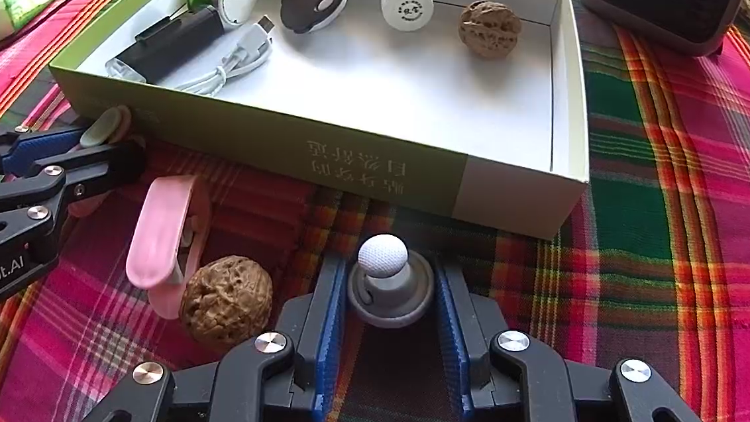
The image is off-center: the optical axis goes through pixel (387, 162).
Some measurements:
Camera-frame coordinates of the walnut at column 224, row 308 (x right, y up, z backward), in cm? -4.3, -3.9, -9.7
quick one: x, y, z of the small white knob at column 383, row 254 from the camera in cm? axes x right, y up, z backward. -0.1, -2.3, -10.0
